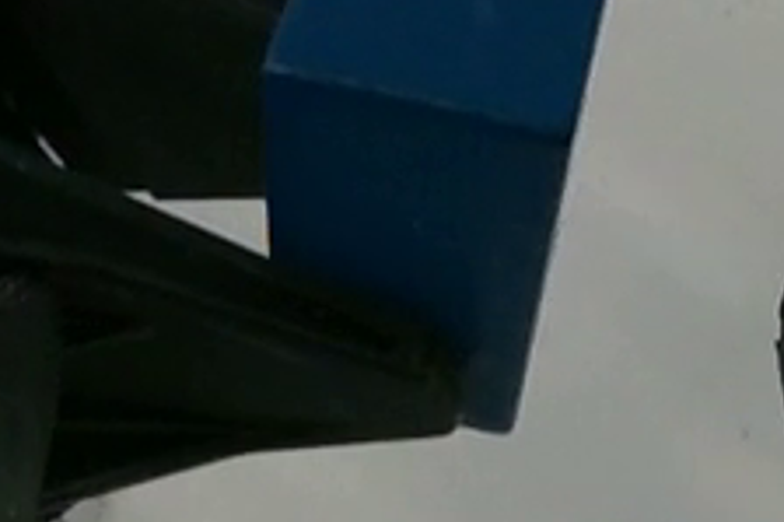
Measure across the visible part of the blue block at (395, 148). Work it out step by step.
True size ≈ 3.2 cm
Endpoints: (265, 120), (562, 185)
Size in the image = √((562 − 265)² + (185 − 120)²) = 304 px
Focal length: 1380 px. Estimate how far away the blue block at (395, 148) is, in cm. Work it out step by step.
Depth = focal length × true size / size in the image = 1380 × 3.2 / 304 = 14.5 cm
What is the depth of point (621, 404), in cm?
36.5
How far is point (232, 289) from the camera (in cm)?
15.4
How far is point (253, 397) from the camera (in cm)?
16.4
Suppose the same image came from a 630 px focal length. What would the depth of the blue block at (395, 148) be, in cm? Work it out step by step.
Depth = focal length × true size / size in the image = 630 × 3.2 / 304 = 6.6 cm
